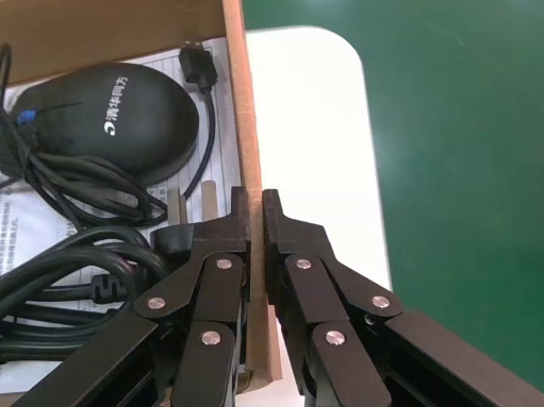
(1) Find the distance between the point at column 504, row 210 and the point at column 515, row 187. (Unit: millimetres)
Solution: 64 millimeters
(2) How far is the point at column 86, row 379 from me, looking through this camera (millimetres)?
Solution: 77 millimeters
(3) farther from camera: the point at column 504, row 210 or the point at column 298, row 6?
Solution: the point at column 298, row 6
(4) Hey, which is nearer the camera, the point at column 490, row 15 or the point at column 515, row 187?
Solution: the point at column 515, row 187
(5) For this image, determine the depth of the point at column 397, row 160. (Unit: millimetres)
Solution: 1120 millimeters
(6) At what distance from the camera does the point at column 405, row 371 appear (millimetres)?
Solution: 95 millimeters
